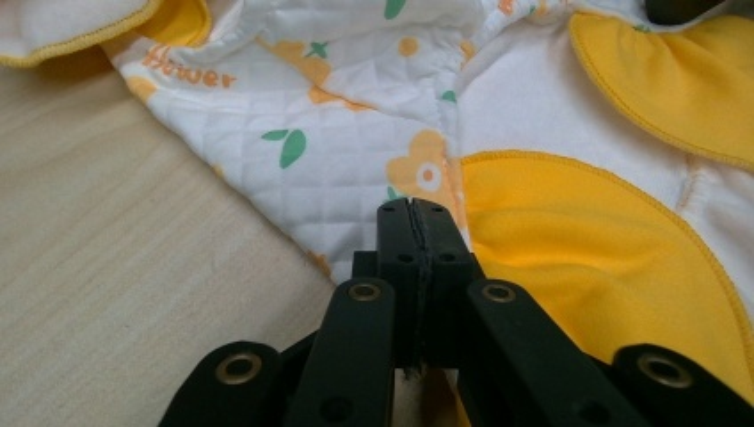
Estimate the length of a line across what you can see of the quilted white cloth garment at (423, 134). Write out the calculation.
Physical size ≈ 17.9 cm
Opposite edges: (153, 113), (696, 157)
Size in pixels = √((696 − 153)² + (157 − 113)²) = 545 px
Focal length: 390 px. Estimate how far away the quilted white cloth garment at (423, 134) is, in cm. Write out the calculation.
Depth = focal length × physical size ÷ size in pixels = 390 × 17.9 ÷ 545 = 12.8 cm
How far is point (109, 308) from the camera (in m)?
0.102
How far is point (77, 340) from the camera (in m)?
0.098
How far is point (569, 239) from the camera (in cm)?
10.2
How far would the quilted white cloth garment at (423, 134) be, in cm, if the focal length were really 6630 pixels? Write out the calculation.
Depth = focal length × physical size ÷ size in pixels = 6630 × 17.9 ÷ 545 = 217.8 cm
